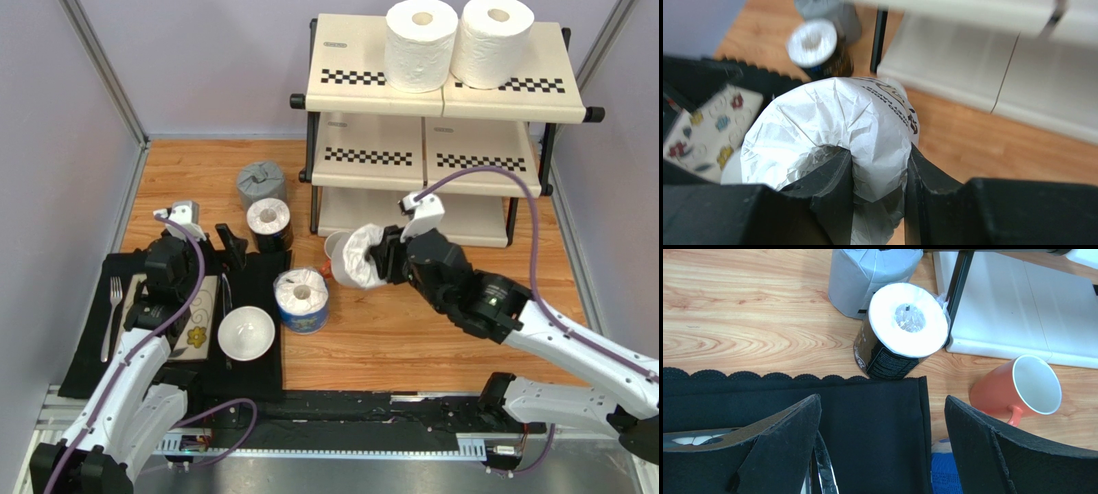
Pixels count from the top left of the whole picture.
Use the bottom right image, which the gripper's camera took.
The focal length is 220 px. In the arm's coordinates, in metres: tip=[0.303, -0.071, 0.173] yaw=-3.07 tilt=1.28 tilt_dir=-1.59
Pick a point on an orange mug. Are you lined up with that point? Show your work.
Orange mug: at (1015, 392)
Where the gripper would land if it went straight down: (848, 431)
Error right in the image ≈ 0.197 m
Error up in the image ≈ 0.048 m
Image right, in the arm's axes = (cos(yaw), sin(yaw)) = (cos(-3.07), sin(-3.07)) = (-0.997, -0.072)
Image up, in the arm's axes = (-sin(yaw), cos(yaw)) = (0.072, -0.997)
Move = error right × image right + error up × image up = 0.197 × (-0.997, -0.072) + 0.048 × (0.072, -0.997) = (-0.193, -0.062) m
New position = tip + move = (0.303, -0.071) + (-0.193, -0.062) = (0.110, -0.133) m
Distance to move = √((-0.193)² + (-0.062)²) = 0.203 m
Lined up (within 0.02 m)? 0.203 ≥ 0.02, so no
